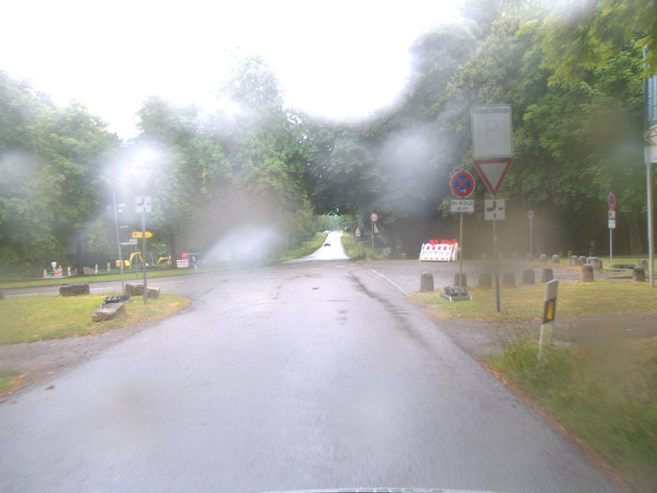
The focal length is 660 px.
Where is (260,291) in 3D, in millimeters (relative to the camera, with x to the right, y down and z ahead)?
(-2137, 1343, 20985)

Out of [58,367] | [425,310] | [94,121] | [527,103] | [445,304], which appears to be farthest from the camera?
[94,121]

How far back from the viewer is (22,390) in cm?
780

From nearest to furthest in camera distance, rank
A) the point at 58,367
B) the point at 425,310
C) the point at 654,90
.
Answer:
the point at 58,367, the point at 425,310, the point at 654,90

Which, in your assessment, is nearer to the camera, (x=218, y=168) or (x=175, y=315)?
(x=175, y=315)

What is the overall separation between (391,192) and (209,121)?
15.5 m

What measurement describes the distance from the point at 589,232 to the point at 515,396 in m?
51.0

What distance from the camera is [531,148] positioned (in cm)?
4423

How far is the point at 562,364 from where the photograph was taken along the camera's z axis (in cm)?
682

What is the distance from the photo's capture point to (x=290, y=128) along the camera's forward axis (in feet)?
182

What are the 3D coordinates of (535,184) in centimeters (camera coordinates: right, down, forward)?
(1428, -408, 4511)

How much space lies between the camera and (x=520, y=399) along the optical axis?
21.3 feet

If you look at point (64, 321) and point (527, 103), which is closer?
point (64, 321)

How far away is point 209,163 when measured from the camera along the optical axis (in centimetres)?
5125

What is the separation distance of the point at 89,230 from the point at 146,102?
401 inches

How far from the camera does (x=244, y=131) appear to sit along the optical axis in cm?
5210

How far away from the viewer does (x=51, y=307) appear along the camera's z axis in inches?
798

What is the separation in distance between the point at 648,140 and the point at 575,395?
552 inches

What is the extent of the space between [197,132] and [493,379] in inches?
2008

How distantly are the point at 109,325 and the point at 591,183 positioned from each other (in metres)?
36.1

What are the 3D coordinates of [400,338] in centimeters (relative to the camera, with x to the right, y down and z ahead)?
(112, 136, 1025)

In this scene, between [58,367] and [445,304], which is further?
[445,304]

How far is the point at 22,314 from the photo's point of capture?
60.2 feet
